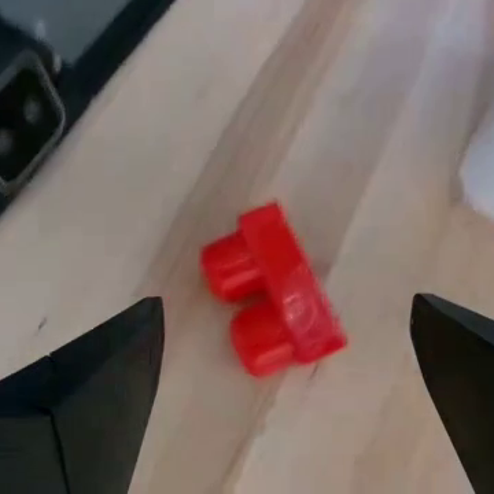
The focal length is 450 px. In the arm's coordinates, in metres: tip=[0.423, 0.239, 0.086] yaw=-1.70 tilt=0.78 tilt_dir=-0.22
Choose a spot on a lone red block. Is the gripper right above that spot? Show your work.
Lone red block: pixel (272, 309)
Spot straight below the gripper: (269, 362)
Error right in the picture ≈ 0.001 m
Error up in the picture ≈ 0.019 m
Picture right, in the arm's axes = (cos(yaw), sin(yaw)) = (cos(-1.70), sin(-1.70)) = (-0.129, -0.992)
Picture up, in the arm's axes = (-sin(yaw), cos(yaw)) = (0.992, -0.129)
Move = error right × picture right + error up × picture up = 0.001 × (-0.129, -0.992) + 0.019 × (0.992, -0.129) = (0.019, -0.003) m
Target = tip + move = (0.423, 0.239) + (0.019, -0.003) = (0.442, 0.236) m
Distance to move = √(0.019² + (-0.003)²) = 0.019 m
Lined up (within 0.02 m)? 0.019 < 0.02, so yes
